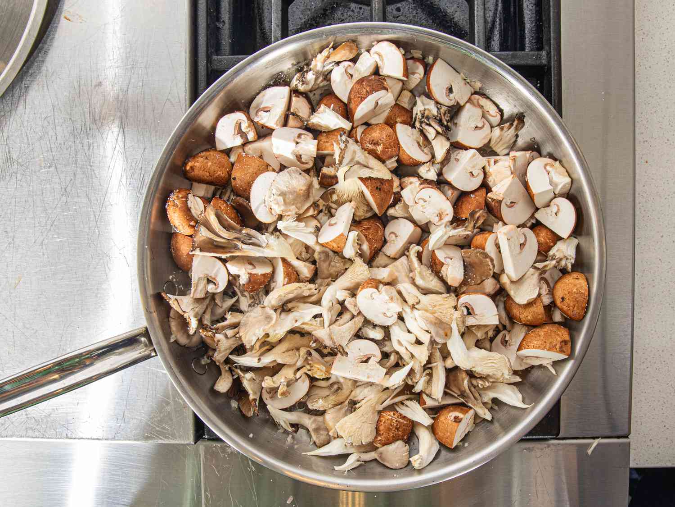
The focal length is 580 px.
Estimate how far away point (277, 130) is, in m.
0.409
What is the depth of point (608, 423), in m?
0.452
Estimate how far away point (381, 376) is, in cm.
39.5
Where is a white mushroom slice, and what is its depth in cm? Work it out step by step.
Position in the image: (517, 250)
Opposite edges: (515, 226), (518, 278)
Apparent span = √((518 − 515)² + (278 − 226)²) = 52 px
True span ≈ 3.6 cm
Depth = focal length × true span ÷ apparent span = 580 × 3.6 ÷ 52 = 40.2 cm
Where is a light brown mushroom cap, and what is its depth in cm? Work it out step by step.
Position in the image: (572, 294)
Opposite edges: (569, 273), (573, 320)
Apparent span = √((573 − 569)² + (320 − 273)²) = 47 px
True span ≈ 3.2 cm
Depth = focal length × true span ÷ apparent span = 580 × 3.2 ÷ 47 = 39.5 cm
